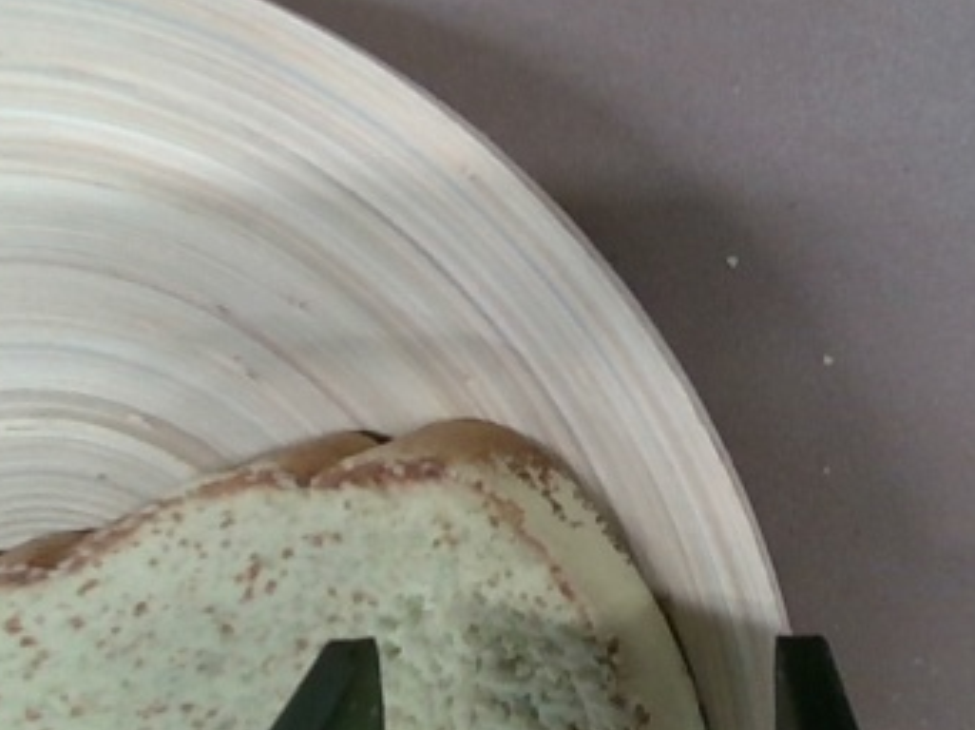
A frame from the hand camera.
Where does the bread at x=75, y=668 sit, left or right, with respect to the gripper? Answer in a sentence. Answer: From the hand's current position, the bread at x=75, y=668 is to the left.
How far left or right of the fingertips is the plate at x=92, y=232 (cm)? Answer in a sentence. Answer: Taken left-right from the claw, the plate at x=92, y=232 is located 9cm to the left.
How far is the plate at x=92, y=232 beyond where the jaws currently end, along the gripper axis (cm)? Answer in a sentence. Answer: Only counting the approach direction, the plate at x=92, y=232 is forward of the fingertip plane by 4cm.
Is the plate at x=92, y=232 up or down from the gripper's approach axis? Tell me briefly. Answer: The gripper should go up.
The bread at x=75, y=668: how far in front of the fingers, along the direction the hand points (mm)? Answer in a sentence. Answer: The gripper's remaining advance to be level with the bread at x=75, y=668 is 15mm.
